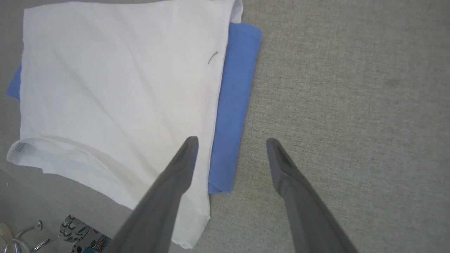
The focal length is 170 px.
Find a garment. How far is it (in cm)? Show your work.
Location: (244, 33)
Edges: (221, 191), (246, 23)
Apparent size = √((246 − 221)² + (191 − 23)²) = 170 px
True size ≈ 14.6 cm
Distance = focal length × true size / apparent size = 170 × 14.6 / 170 = 14.6 cm
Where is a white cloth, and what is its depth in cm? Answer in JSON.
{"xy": [121, 76], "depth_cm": 18.2}
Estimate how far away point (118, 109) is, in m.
0.18
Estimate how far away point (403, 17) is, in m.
0.12
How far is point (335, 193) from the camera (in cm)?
12.6
